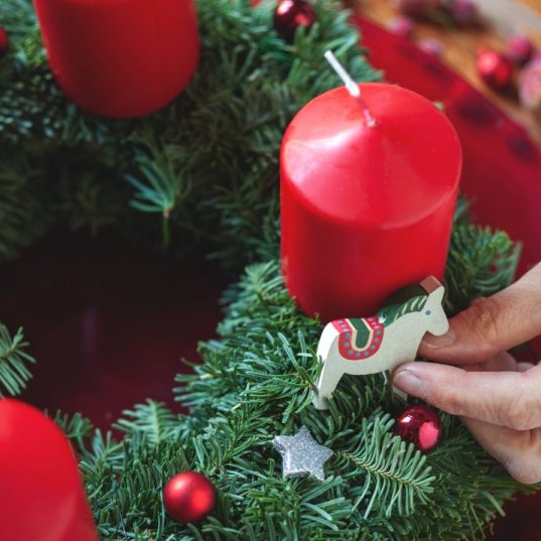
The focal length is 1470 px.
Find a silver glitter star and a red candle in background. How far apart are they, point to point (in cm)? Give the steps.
Silver glitter star: pixel (302, 454), depth ≈ 48.7 cm
Red candle in background: pixel (366, 197), depth ≈ 45.6 cm
Difference across the image ≈ 8.5 cm
Depth difference = 48.7 - 45.6 = 3.1 cm
Total distance = √(difference across the image² + depth difference²) = √(8.5² + 3.1²) = 9.0 cm
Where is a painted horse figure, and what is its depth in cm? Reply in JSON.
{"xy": [380, 337], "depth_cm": 48.0}
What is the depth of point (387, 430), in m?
0.490
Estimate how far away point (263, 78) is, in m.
0.581
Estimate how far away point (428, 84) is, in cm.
65.4
